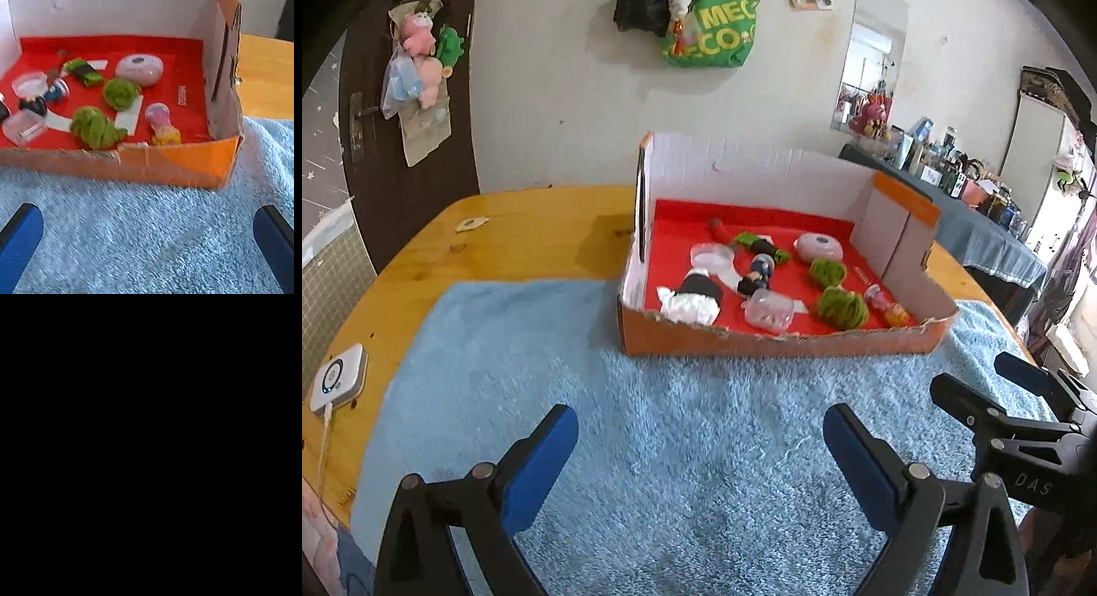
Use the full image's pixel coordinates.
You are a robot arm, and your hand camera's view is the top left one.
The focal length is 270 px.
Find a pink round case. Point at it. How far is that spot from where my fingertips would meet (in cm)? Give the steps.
Where the fingertips would meet: pixel (148, 206), depth ≈ 12.9 cm
Pink round case: pixel (139, 69), depth ≈ 26.9 cm
Ahead = object depth - fingertip depth = 26.9 - 12.9 = 14.0 cm
Right of the fingertips ≈ -0.9 cm
Down from the fingertips ≈ -10.0 cm
Total distance = sqrt(ahead^2 + right^2 + down^2) = sqrt(14.0^2 + (-0.9)^2 + (-10.0)^2) = 17.2 cm
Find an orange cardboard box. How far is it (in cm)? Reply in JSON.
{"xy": [175, 161], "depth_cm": 17.3}
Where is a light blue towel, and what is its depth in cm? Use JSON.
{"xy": [157, 272], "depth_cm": 14.5}
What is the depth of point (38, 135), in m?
0.224
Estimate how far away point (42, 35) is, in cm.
35.4
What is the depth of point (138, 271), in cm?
14.6
